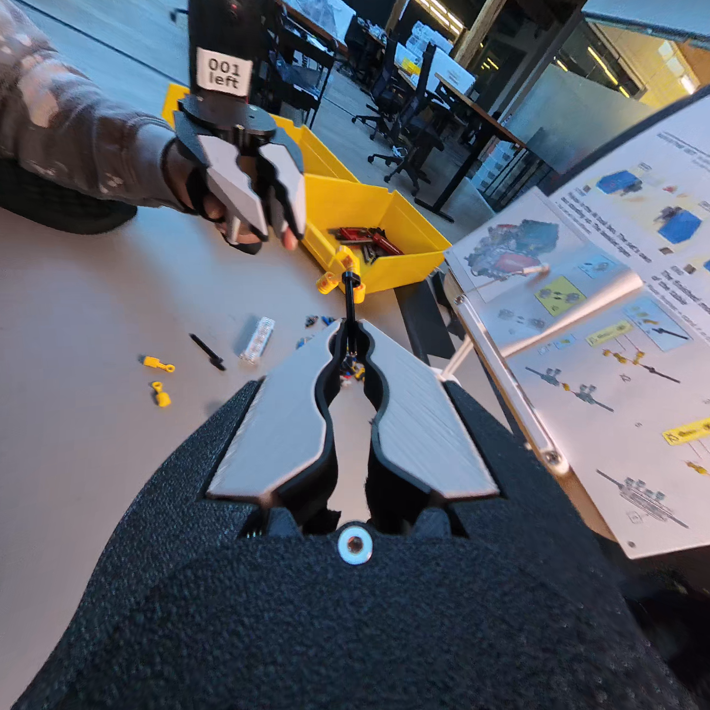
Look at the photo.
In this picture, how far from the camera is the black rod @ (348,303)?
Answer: 6.1 inches
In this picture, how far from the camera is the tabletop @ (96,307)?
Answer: 12.4 inches
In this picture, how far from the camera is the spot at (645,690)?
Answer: 1.6 inches
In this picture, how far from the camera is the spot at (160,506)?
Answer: 2.4 inches
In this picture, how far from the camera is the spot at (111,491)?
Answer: 9.2 inches
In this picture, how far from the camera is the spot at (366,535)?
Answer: 2.1 inches
